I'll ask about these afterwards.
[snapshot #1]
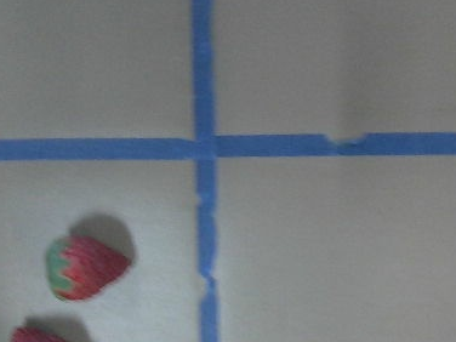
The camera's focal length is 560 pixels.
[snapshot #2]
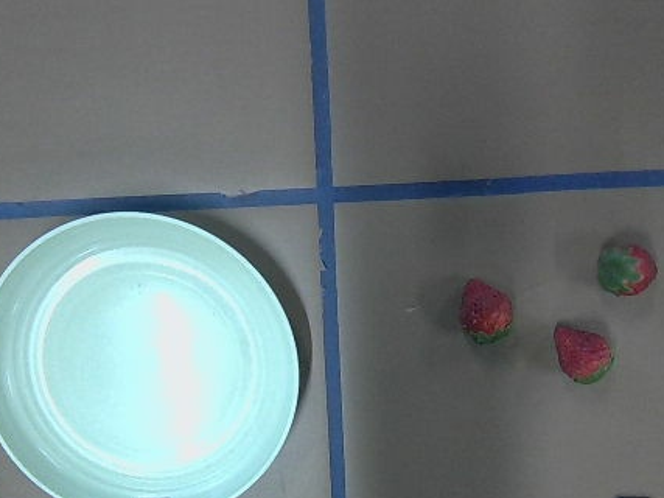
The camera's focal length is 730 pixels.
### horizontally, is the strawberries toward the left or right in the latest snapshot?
right

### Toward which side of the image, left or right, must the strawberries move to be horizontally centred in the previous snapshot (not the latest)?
right

